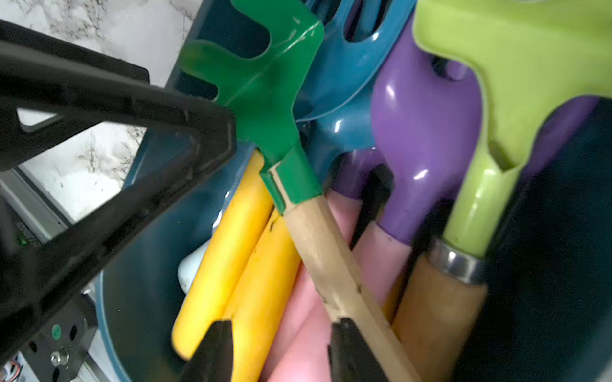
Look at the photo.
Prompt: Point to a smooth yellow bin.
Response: I don't see a smooth yellow bin.

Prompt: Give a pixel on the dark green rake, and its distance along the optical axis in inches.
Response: (269,74), 4.5 in

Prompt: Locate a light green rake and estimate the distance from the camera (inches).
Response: (535,37), 3.8 in

